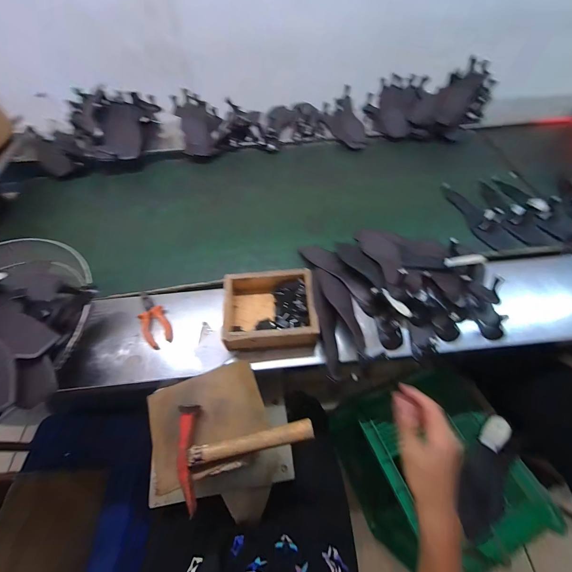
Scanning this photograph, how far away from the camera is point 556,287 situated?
623mm

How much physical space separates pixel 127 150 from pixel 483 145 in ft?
3.939

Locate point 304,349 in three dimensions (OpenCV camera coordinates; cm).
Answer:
(3.9, 13.1, 54.7)

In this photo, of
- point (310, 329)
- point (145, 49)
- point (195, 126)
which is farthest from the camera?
point (145, 49)

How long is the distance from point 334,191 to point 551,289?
0.582m

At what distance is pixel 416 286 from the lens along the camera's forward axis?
1.740 feet

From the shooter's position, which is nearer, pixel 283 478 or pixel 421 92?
pixel 283 478

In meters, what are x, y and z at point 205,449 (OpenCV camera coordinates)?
(-0.122, 0.249, 0.403)

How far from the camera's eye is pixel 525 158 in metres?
0.832

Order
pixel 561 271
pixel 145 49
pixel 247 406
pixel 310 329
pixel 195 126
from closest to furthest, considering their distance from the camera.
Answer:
pixel 247 406 < pixel 310 329 < pixel 561 271 < pixel 195 126 < pixel 145 49

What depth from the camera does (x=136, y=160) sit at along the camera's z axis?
0.886m

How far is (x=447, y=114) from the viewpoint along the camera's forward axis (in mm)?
964

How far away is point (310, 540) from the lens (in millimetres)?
526

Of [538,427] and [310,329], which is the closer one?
[310,329]

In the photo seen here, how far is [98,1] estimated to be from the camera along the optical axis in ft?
4.504

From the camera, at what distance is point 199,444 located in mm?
417

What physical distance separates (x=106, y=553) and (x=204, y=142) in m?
1.283

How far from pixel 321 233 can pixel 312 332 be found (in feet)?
1.238

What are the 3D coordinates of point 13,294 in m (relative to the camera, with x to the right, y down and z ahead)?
(-0.479, 0.015, 0.470)

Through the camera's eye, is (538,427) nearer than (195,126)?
Yes

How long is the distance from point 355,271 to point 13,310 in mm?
661

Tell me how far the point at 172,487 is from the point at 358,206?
29.89 inches

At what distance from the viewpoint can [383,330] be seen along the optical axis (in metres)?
0.541
